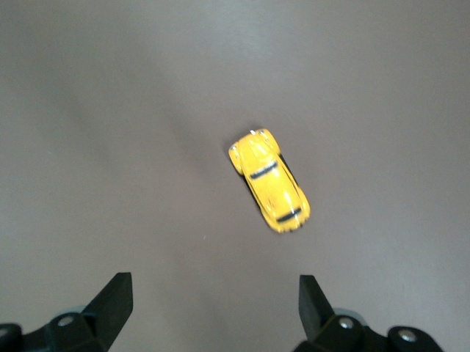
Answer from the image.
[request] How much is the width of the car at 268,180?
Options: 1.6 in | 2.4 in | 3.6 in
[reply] 1.6 in
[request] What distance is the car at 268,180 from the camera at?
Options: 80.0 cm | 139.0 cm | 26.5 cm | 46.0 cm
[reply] 26.5 cm
